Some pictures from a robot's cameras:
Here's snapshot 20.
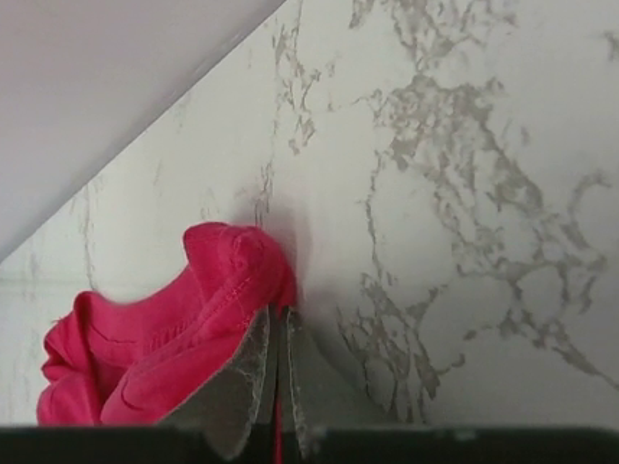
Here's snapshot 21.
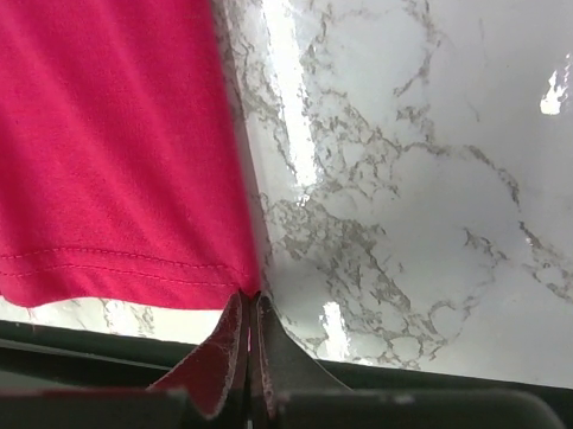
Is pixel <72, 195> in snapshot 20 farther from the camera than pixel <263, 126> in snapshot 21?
yes
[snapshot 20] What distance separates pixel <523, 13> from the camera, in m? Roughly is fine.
0.11m
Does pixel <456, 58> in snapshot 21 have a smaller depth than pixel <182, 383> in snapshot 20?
yes
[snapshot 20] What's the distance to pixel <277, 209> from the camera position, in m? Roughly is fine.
0.17m
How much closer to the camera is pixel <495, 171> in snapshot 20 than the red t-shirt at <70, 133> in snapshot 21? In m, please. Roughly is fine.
0.03m
